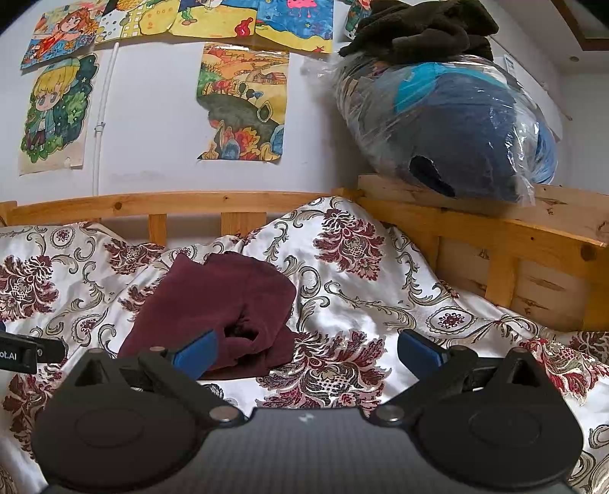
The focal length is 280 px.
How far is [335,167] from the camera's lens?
835 mm

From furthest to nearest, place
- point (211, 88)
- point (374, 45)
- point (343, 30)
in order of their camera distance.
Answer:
1. point (343, 30)
2. point (211, 88)
3. point (374, 45)

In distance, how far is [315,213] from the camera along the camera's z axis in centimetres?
63.9

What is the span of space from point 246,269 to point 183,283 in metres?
0.12

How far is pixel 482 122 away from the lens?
0.32 m

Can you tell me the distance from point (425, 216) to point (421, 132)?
17.8 cm

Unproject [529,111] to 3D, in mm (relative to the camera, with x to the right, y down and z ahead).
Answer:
(368, -256, 309)

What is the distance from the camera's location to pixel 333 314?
0.42 m

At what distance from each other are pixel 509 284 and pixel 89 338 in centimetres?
65.2

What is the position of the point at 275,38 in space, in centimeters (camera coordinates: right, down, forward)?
(-9.7, -67.6, 64.3)

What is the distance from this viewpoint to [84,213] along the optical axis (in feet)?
1.80

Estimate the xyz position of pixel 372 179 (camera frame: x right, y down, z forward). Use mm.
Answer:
(179, -239, 756)

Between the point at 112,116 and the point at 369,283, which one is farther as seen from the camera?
the point at 112,116

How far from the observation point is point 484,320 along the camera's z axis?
298 mm

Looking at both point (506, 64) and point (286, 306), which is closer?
point (286, 306)

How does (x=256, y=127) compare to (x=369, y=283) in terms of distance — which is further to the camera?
(x=256, y=127)

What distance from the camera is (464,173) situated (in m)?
0.36

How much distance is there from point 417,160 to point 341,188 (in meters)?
0.34

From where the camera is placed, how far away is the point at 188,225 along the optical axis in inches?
27.04

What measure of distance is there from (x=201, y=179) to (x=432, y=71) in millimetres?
628

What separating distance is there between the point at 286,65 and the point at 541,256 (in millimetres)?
808

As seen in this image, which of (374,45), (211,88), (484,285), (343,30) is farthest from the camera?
(343,30)

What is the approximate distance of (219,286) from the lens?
46.2 centimetres
